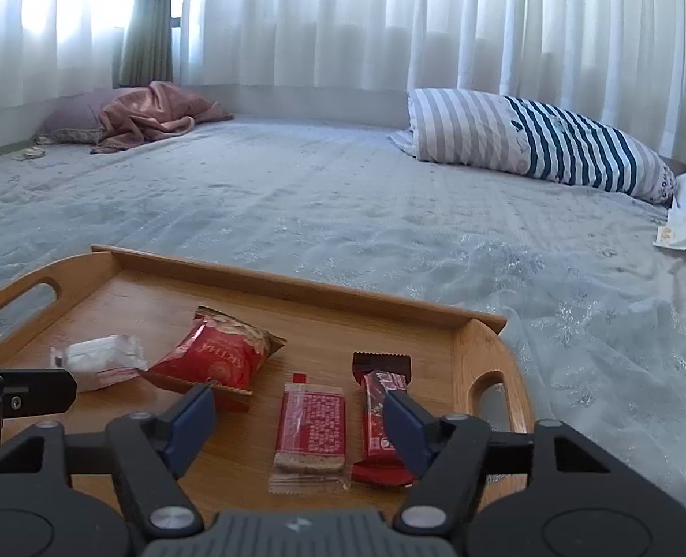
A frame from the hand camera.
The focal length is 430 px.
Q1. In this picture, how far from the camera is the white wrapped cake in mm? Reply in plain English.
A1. The camera is 229 millimetres from the white wrapped cake.

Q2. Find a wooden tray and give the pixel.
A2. <299, 284>

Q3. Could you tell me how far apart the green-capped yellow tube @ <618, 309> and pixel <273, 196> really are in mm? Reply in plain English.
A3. The camera can't see the green-capped yellow tube from here.

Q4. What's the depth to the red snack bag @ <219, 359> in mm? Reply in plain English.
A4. 220 millimetres.

